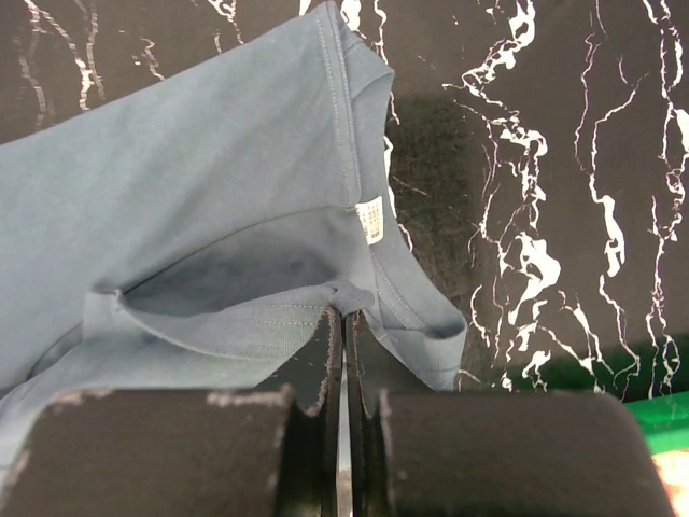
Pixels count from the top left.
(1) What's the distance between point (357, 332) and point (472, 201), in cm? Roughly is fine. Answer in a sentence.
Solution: A straight line from point (357, 332) to point (472, 201) would be 17 cm long.
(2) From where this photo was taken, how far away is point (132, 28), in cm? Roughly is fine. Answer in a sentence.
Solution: The camera sees point (132, 28) at a depth of 24 cm.
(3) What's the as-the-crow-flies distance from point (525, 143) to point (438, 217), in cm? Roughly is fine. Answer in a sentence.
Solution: The real-world distance between point (525, 143) and point (438, 217) is approximately 7 cm.
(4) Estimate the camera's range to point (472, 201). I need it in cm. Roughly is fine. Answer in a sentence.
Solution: From the viewpoint of this photo, point (472, 201) is 26 cm away.
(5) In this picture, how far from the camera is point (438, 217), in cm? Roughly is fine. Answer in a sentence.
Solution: The camera sees point (438, 217) at a depth of 26 cm.
